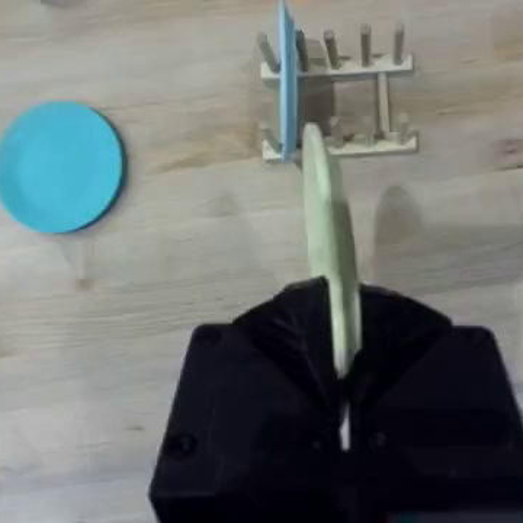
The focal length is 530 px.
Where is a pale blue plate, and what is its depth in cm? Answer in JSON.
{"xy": [58, 153], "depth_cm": 46.0}
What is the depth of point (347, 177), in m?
0.447
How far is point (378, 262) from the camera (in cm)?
44.0
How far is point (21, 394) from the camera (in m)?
0.451
